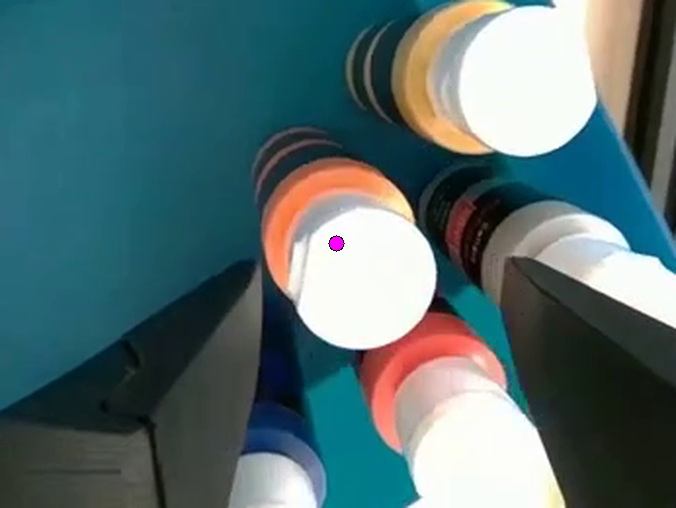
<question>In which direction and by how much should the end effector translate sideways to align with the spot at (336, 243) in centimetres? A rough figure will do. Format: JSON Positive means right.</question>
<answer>{"right_cm": -1}</answer>
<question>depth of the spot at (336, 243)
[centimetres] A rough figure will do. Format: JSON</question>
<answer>{"value_cm": 12}</answer>
